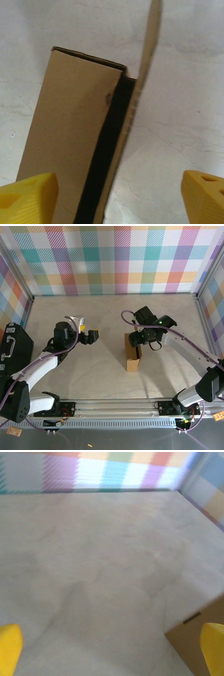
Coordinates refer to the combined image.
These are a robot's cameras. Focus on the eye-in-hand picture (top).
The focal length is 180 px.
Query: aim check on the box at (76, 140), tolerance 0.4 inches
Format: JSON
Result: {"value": false}
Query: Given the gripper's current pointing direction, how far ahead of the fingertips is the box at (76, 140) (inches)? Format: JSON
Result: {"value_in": 1.1}
